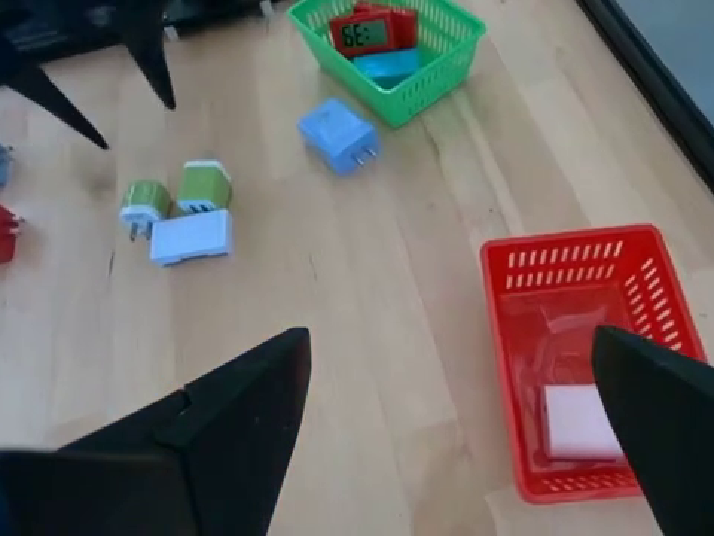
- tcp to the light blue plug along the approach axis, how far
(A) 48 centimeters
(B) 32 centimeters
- (B)
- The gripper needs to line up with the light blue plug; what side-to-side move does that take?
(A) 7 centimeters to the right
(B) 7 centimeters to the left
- (B)
